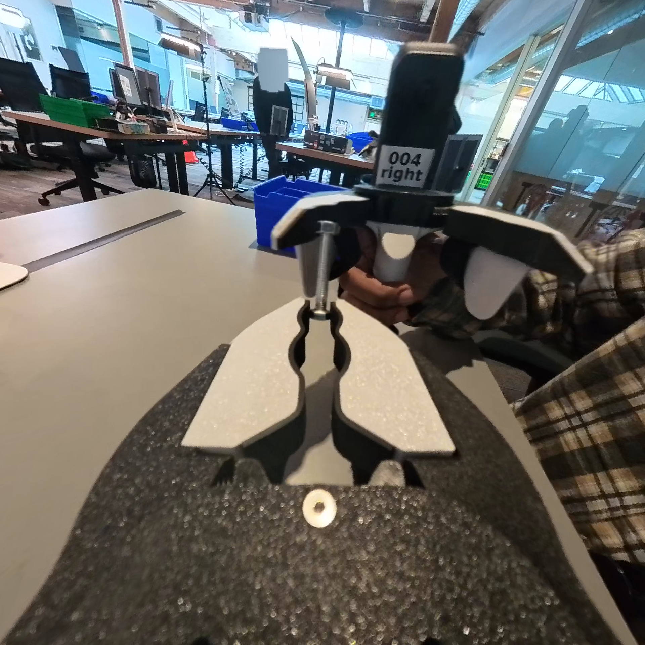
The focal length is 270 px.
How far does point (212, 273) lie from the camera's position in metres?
0.411

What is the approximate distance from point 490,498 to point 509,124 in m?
5.412

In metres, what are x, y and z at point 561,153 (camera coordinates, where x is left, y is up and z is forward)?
(-2.359, 1.675, 2.675)

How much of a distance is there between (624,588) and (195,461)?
0.338 metres

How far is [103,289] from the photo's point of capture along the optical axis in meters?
0.333

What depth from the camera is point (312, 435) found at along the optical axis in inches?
8.65

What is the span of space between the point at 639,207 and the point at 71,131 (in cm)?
385.3

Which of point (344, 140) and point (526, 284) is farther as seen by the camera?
point (344, 140)

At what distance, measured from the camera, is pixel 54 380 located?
8.73 inches

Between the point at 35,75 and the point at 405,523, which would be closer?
the point at 405,523

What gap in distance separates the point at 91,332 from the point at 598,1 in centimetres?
472.8

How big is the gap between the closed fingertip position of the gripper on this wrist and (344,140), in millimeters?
2028

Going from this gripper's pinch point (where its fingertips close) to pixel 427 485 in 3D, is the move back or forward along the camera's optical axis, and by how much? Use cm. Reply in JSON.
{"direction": "back", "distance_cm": 8.6}

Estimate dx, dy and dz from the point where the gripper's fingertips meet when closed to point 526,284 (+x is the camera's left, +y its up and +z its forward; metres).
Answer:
(-0.236, 0.034, 0.168)

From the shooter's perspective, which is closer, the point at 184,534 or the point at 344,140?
the point at 184,534

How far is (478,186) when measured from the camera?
4459mm

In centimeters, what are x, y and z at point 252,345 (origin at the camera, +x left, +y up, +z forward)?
(2.4, -0.8, 9.4)

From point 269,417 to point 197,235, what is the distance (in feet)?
1.782

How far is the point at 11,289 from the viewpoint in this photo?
30.7cm

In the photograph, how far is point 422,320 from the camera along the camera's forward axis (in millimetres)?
311

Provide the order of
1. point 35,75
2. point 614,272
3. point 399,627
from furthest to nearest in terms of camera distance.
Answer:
point 35,75 > point 614,272 > point 399,627

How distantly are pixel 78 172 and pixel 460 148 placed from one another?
2.566 m

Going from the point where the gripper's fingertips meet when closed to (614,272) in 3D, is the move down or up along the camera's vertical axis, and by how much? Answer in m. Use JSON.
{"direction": "up", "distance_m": 0.040}

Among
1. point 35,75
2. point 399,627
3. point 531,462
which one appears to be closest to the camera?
point 399,627

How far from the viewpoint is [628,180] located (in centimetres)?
202.2

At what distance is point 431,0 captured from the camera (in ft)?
15.286

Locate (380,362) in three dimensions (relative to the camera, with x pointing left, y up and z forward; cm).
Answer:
(-1.9, -1.3, 8.8)
